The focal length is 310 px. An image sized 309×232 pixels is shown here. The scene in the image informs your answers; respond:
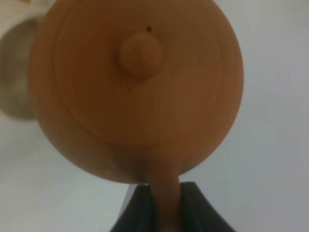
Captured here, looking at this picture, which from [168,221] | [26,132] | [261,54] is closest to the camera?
[168,221]

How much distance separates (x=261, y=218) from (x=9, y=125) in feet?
0.866

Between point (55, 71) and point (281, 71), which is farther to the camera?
point (281, 71)

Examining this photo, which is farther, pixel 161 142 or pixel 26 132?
pixel 26 132

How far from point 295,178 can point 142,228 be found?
281 mm

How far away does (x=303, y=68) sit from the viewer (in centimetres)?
29.2

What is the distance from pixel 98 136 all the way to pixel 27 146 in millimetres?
117

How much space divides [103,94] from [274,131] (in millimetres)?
240

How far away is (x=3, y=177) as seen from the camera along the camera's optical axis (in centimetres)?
19.9

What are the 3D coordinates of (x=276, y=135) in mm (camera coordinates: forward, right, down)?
(308, 121, 20)

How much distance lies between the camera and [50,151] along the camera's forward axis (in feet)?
0.745

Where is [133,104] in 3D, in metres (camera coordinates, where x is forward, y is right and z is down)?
(0.112, -0.008, -0.004)

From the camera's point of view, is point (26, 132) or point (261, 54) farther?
point (261, 54)

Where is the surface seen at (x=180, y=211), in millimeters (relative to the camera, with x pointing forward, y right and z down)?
(103, 9, 32)

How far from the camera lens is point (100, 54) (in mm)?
113

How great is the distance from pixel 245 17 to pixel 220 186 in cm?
16.7

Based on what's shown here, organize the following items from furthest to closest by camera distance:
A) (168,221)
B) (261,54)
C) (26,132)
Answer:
(261,54)
(26,132)
(168,221)

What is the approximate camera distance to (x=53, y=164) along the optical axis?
235 millimetres

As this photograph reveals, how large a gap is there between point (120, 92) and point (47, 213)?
18.1 cm

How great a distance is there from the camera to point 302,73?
29.4 cm

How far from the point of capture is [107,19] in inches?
4.49

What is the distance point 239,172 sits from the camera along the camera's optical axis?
317mm

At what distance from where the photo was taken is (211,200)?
0.324 meters
